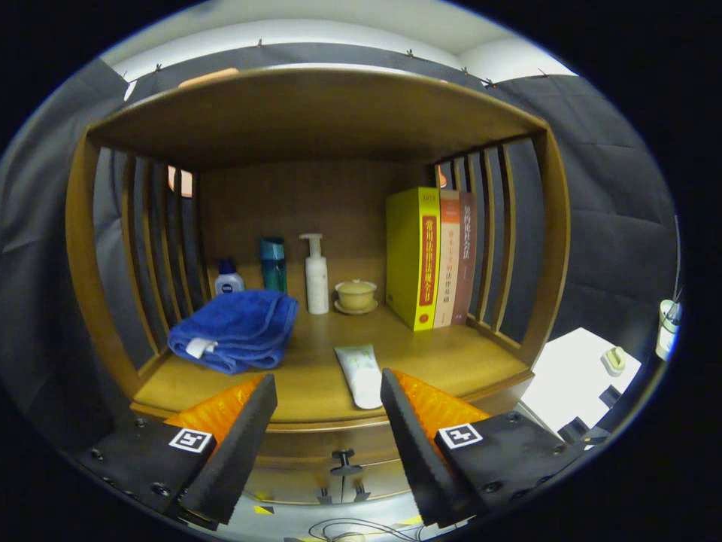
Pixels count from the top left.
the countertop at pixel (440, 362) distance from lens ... 32.1 cm.
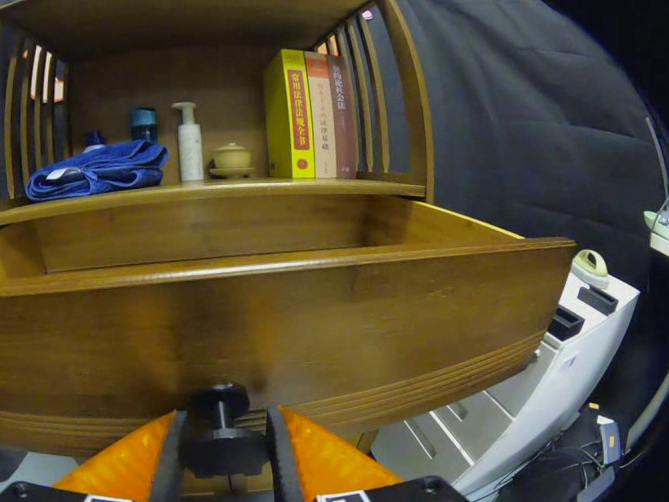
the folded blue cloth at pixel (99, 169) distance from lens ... 31.8 cm.
